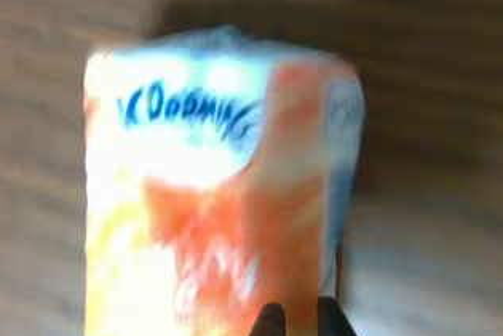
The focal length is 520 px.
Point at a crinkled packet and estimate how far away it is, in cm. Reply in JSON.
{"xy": [222, 109], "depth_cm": 9.3}
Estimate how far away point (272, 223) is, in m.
0.096
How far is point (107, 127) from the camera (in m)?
0.099
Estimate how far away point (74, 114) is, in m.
0.130
